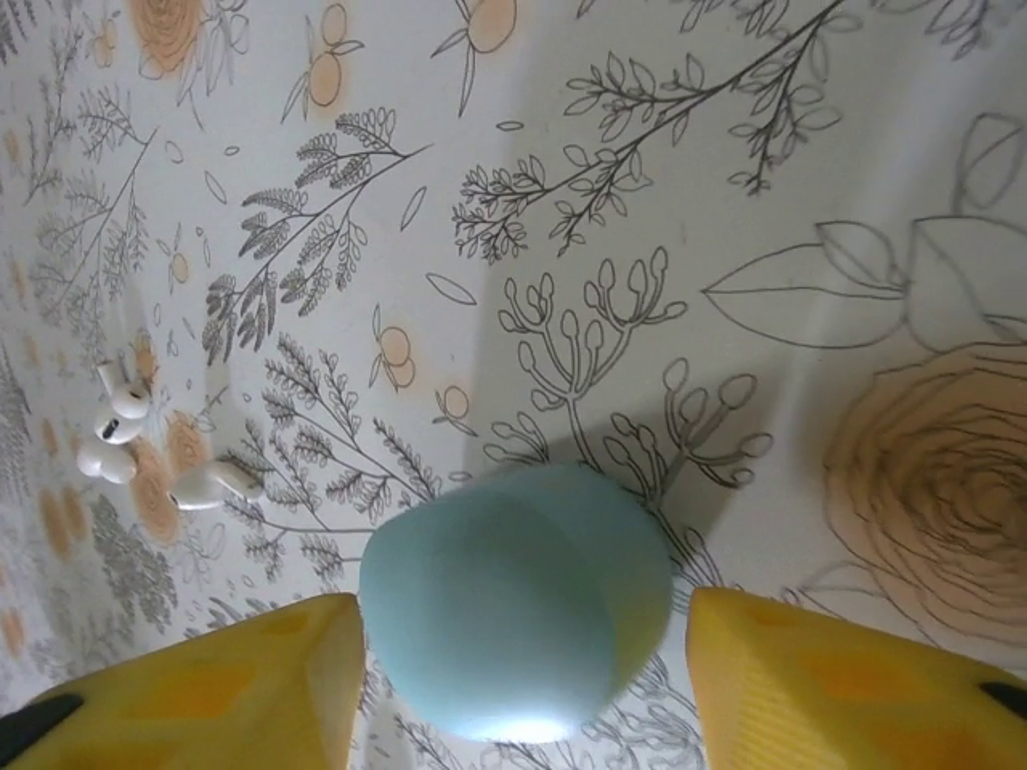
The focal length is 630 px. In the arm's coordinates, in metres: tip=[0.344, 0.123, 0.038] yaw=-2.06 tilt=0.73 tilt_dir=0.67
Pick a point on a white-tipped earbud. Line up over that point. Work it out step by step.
White-tipped earbud: at (198, 490)
Going straight down, the gripper lands at: (526, 623)
Gap right in the picture ≈ -0.136 m
Gap up in the picture ≈ -0.011 m (measured parallel to the ground, though from here the point appears above the landing spot)
Picture right, in the arm's axes = (cos(yaw), sin(yaw)) = (cos(-2.06), sin(-2.06)) = (-0.470, -0.883)
Picture up, in the arm's axes = (-sin(yaw), cos(yaw)) = (0.883, -0.470)
Move = gap right * picture right + gap up * picture up = -0.136 * (-0.470, -0.883) + (-0.011) * (0.883, -0.470) = (0.054, 0.125) m
Target = tip + move = (0.344, 0.123) + (0.054, 0.125) = (0.398, 0.248) m
Distance to move = sqrt(0.054^2 + 0.125^2) = 0.136 m
Lined up already (within 0.02 m)? 0.136 >= 0.02, so no
